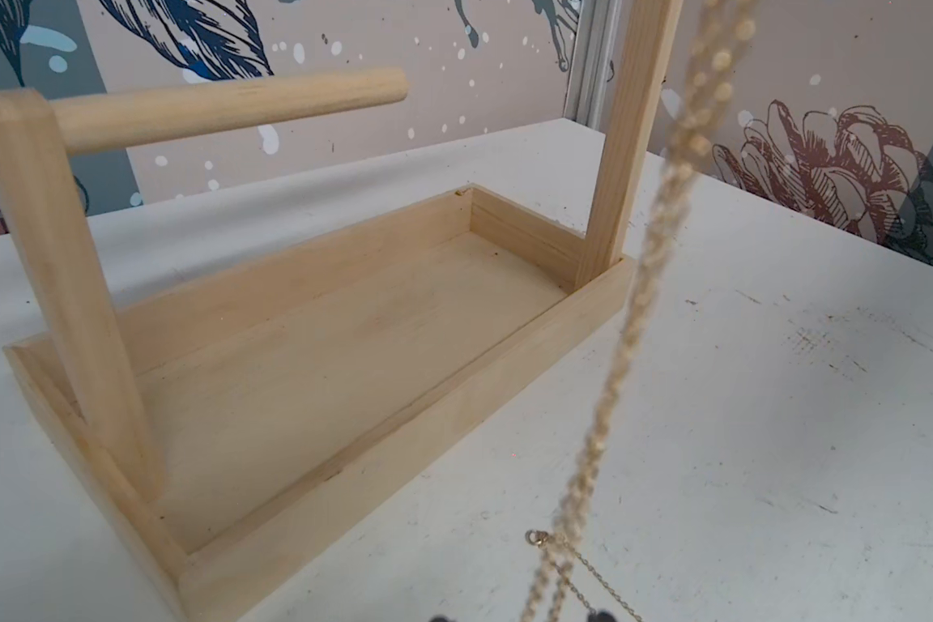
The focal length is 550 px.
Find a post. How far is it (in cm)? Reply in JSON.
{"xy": [12, 123], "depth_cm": 14.0}
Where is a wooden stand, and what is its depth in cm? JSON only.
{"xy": [244, 406], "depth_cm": 27.2}
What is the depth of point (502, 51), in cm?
67.2
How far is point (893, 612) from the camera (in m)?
0.233
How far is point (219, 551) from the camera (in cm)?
17.5
